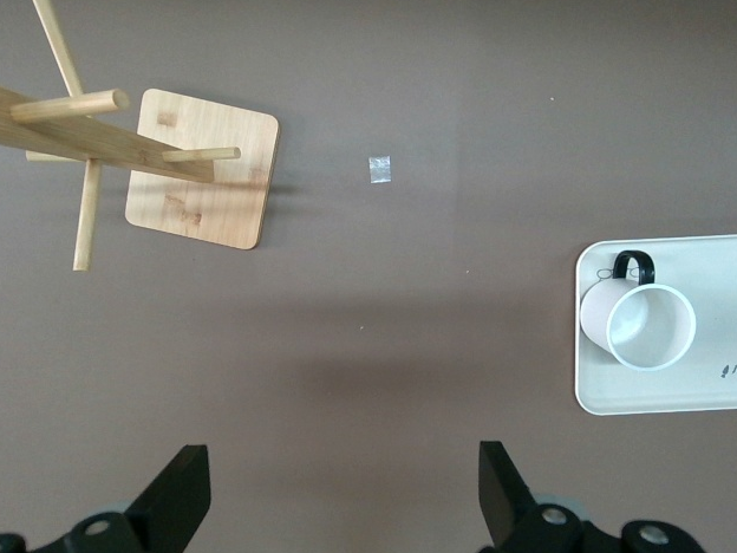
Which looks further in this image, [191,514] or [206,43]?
[206,43]

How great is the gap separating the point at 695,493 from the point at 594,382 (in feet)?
0.68

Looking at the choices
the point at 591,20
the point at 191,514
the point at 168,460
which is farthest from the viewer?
the point at 168,460

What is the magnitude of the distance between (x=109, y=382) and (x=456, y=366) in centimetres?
43.8

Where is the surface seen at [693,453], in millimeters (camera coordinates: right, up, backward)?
(419, -227, -576)

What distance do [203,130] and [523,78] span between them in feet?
1.23

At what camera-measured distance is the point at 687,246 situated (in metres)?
0.54

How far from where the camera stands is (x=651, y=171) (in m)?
0.53

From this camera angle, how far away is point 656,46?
0.52 m

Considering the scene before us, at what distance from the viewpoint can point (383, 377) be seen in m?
0.57

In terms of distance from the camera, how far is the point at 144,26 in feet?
1.72

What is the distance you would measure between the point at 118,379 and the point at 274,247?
0.862ft

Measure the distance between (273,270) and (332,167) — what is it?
0.465ft

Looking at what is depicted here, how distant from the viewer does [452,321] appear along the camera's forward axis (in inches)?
22.07

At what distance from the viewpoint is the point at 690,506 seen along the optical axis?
1.916 feet

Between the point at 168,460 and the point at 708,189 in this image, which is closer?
the point at 708,189

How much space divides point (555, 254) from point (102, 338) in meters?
0.57

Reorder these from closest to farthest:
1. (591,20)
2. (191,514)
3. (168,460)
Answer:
(191,514), (591,20), (168,460)

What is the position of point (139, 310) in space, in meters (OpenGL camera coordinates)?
(-0.282, -0.042, -0.566)

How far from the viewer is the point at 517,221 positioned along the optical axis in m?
0.54

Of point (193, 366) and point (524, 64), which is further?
point (193, 366)

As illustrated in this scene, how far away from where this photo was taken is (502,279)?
1.815ft

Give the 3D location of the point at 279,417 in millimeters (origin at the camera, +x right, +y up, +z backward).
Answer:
(-113, -179, -580)
